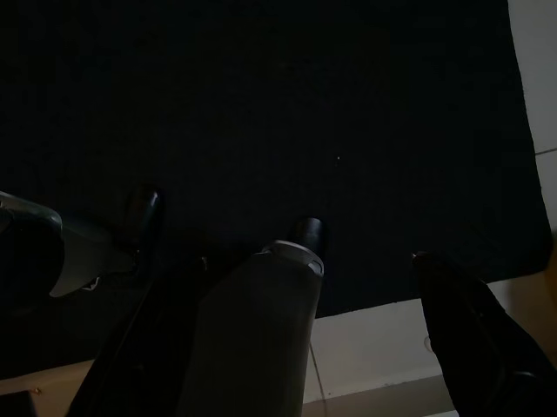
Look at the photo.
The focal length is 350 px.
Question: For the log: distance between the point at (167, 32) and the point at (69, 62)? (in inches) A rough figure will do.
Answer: Straight line: 7 in.

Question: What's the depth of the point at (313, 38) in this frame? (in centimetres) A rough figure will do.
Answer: It's roughly 60 cm from the lens.

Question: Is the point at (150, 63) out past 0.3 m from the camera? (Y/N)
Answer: Y.

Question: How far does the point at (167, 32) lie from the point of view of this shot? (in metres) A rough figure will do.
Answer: About 0.62 m.

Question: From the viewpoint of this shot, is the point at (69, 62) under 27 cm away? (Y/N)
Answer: N.

